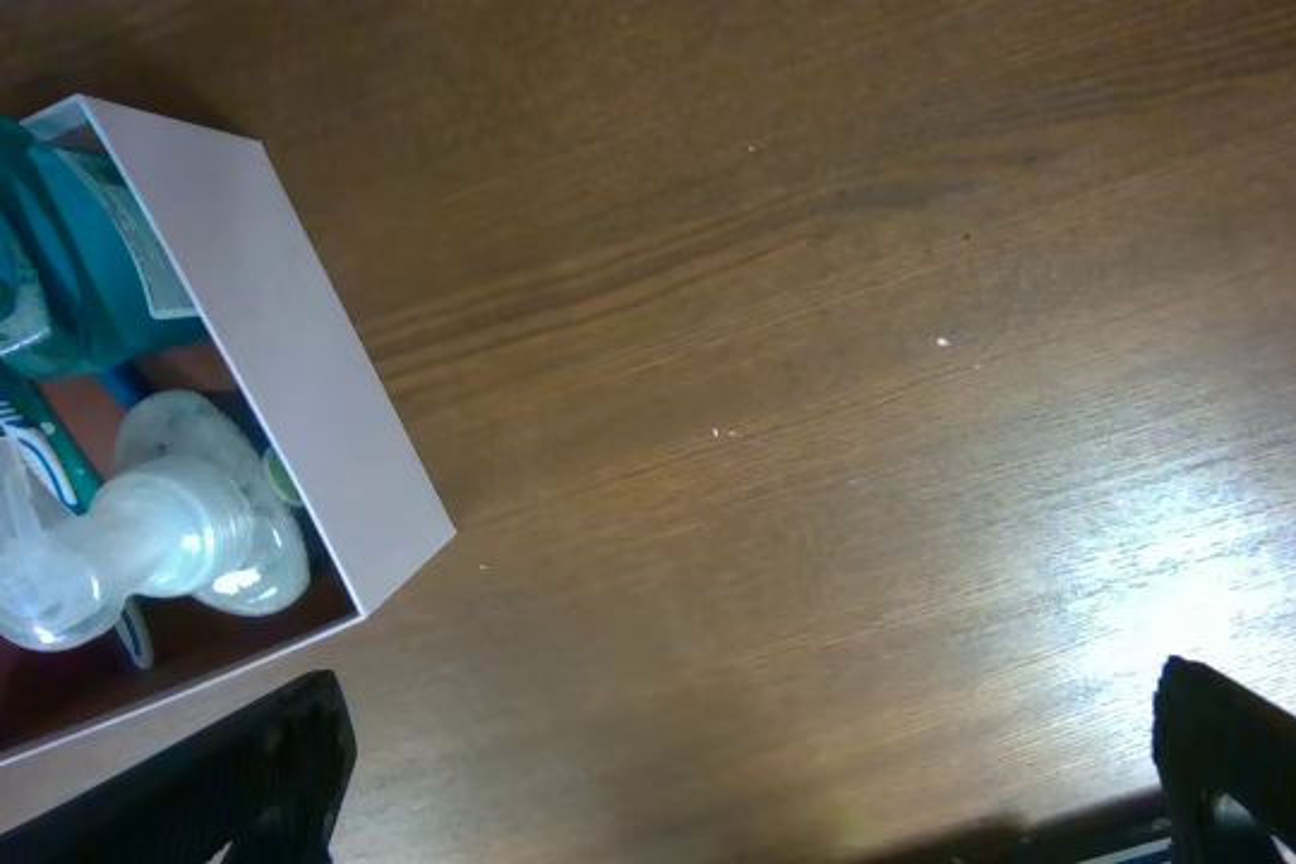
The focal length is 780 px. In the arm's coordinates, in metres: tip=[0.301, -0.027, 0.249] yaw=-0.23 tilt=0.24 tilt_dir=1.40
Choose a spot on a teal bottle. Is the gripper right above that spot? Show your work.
Teal bottle: pixel (75, 303)
Where the gripper would land: (734, 398)
Gap right in the picture ≈ -0.193 m
Gap up in the picture ≈ 0.045 m
Picture right, in the arm's axes = (cos(yaw), sin(yaw)) = (cos(-0.23), sin(-0.23)) = (0.974, -0.228)
Picture up, in the arm's axes = (-sin(yaw), cos(yaw)) = (0.228, 0.974)
Move = gap right × picture right + gap up × picture up = -0.193 × (0.974, -0.228) + 0.045 × (0.228, 0.974) = (-0.178, 0.088) m
Target = tip + move = (0.301, -0.027) + (-0.178, 0.088) = (0.123, 0.061) m
Length of the move = √((-0.178)² + 0.088²) = 0.199 m
Lined up (within 0.02 m)? 0.199 ≥ 0.02, so no
